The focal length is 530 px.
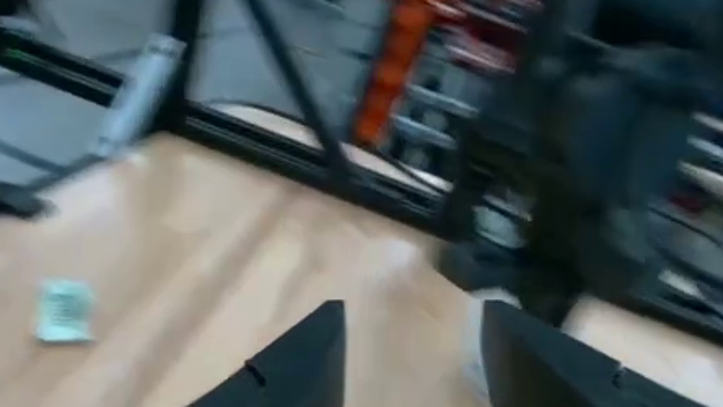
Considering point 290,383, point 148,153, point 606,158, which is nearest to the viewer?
point 290,383

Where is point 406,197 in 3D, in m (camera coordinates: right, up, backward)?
(0.053, 0.006, -0.621)

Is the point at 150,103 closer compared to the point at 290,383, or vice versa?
the point at 290,383

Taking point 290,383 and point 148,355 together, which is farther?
point 148,355

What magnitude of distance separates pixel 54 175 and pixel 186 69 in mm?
195

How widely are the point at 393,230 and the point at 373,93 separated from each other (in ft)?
6.216

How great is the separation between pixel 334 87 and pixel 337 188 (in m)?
2.042

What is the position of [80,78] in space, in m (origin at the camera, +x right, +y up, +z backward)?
(-0.334, 0.148, -0.630)

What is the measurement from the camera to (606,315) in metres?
0.571

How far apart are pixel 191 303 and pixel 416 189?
0.346 m

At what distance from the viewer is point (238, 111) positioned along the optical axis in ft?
2.310

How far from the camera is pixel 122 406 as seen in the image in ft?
0.953

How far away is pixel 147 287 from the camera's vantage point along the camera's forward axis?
38.2cm

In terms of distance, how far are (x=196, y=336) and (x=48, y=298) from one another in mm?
98

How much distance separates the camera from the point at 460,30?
2.131 meters

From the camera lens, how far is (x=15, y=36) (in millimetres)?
636

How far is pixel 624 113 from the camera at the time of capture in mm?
264

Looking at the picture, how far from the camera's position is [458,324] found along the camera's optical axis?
0.466 m

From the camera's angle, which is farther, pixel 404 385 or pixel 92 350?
pixel 404 385

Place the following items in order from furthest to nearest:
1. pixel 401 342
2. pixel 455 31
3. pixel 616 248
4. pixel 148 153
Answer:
pixel 455 31
pixel 148 153
pixel 401 342
pixel 616 248

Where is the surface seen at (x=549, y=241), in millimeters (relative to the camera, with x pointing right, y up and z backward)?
(125, -26, -349)

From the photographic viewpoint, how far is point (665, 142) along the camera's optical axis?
0.266 meters

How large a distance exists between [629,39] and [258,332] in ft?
1.016
